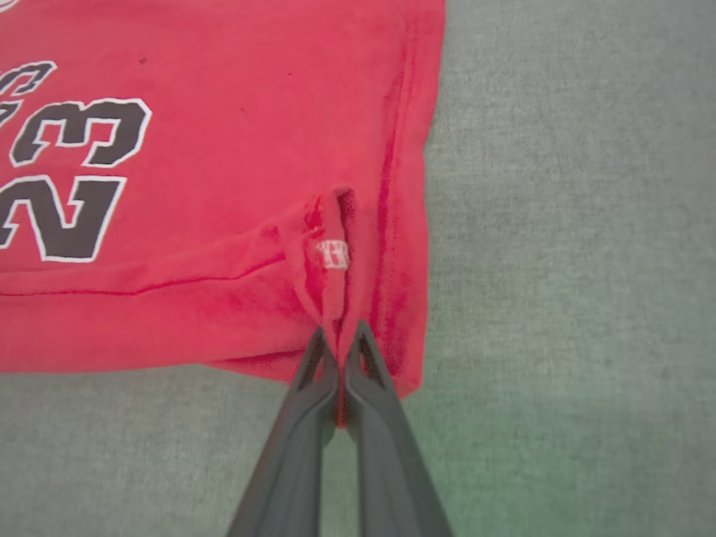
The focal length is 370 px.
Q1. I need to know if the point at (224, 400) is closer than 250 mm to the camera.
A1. Yes.

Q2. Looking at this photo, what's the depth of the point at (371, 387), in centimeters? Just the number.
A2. 7.9

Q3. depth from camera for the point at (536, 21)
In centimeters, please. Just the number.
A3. 17.6

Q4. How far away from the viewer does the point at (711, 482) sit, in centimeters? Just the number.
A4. 11.3

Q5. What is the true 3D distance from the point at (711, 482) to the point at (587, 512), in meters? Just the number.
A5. 0.038

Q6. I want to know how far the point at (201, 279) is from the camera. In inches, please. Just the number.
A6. 5.6

